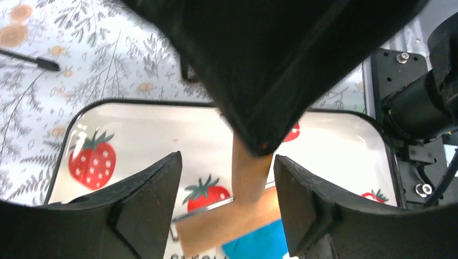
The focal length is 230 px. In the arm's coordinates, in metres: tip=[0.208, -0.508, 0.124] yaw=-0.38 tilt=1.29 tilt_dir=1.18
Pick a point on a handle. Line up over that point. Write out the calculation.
Handle: at (250, 170)
Where the gripper would land: (226, 161)
Error right in the image ≈ 0.012 m
Error up in the image ≈ -0.011 m
Image right, in the arm's axes = (cos(yaw), sin(yaw)) = (cos(-0.38), sin(-0.38)) = (0.929, -0.371)
Image up, in the arm's axes = (-sin(yaw), cos(yaw)) = (0.371, 0.929)
Move = error right * image right + error up * image up = 0.012 * (0.929, -0.371) + (-0.011) * (0.371, 0.929) = (0.007, -0.015) m
New position = tip + move = (0.208, -0.508) + (0.007, -0.015) = (0.215, -0.523) m
Length of the move = sqrt(0.007^2 + (-0.015)^2) = 0.017 m
Already lined up (within 0.02 m)? 0.017 < 0.02, so yes
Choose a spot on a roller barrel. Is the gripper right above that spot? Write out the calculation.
Roller barrel: at (227, 224)
Where the gripper would land: (226, 161)
Error right in the image ≈ 0.002 m
Error up in the image ≈ -0.037 m
Image right, in the arm's axes = (cos(yaw), sin(yaw)) = (cos(-0.38), sin(-0.38)) = (0.929, -0.371)
Image up, in the arm's axes = (-sin(yaw), cos(yaw)) = (0.371, 0.929)
Move = error right * image right + error up * image up = 0.002 * (0.929, -0.371) + (-0.037) * (0.371, 0.929) = (-0.012, -0.035) m
New position = tip + move = (0.208, -0.508) + (-0.012, -0.035) = (0.196, -0.543) m
Length of the move = sqrt((-0.012)^2 + (-0.035)^2) = 0.037 m
Lined up (within 0.02 m)? 0.037 >= 0.02, so no
